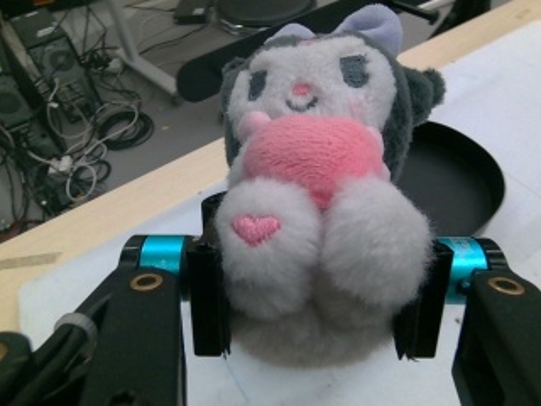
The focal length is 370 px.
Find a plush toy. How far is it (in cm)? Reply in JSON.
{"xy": [325, 232], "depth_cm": 6.7}
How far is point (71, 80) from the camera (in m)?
1.412
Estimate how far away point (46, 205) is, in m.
1.248
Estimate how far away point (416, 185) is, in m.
0.378
